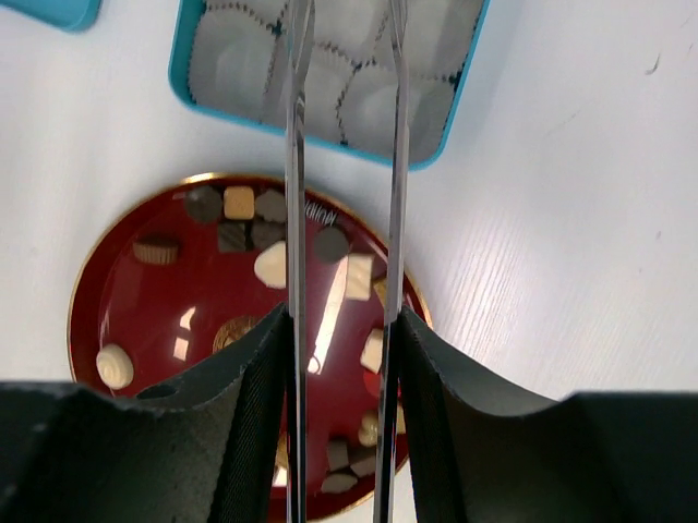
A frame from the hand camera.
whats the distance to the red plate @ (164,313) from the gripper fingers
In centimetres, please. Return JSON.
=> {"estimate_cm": 26.1}
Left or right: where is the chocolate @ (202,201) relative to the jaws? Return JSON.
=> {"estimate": "left"}
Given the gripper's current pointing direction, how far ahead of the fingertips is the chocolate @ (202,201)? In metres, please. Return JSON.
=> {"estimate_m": 0.157}
